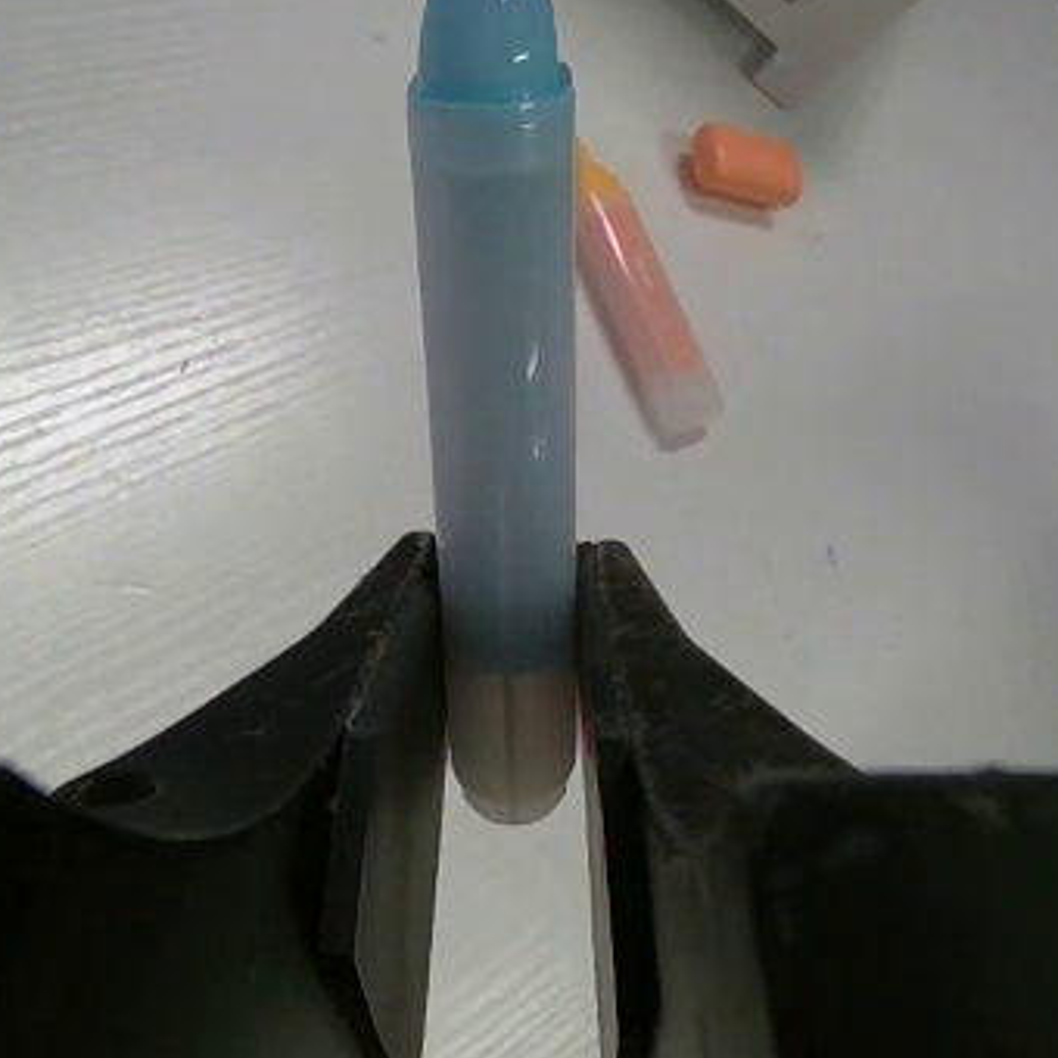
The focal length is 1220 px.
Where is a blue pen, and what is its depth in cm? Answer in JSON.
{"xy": [496, 91], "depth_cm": 9.8}
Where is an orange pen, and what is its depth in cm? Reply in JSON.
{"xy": [627, 278], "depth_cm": 37.1}
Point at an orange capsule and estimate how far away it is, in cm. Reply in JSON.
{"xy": [735, 163], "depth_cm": 41.1}
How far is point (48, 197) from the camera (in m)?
0.29
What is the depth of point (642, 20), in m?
0.44
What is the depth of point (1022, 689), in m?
0.41
